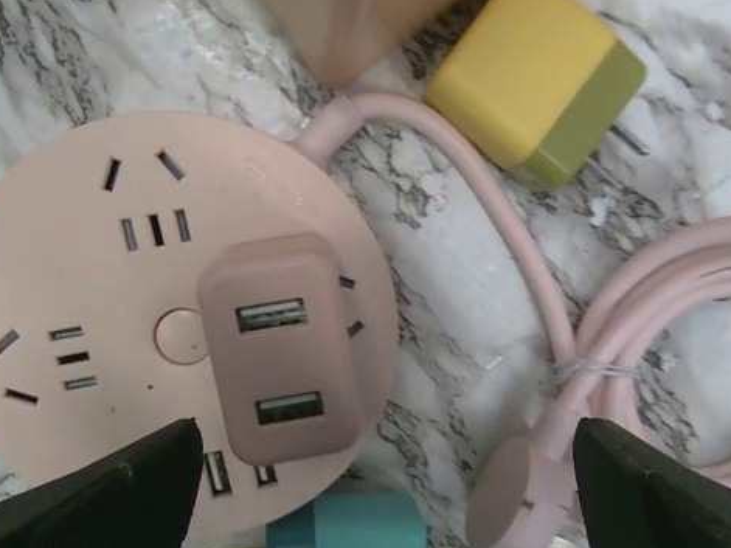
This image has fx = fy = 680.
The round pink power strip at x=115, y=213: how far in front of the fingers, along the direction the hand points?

45 mm.

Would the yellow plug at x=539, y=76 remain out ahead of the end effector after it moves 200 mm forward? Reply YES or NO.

NO.

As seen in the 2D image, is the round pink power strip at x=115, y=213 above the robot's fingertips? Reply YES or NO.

YES.

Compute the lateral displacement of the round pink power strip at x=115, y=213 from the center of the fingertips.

64 mm left.

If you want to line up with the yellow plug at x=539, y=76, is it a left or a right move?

Right.

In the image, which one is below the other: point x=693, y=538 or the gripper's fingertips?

Point x=693, y=538.

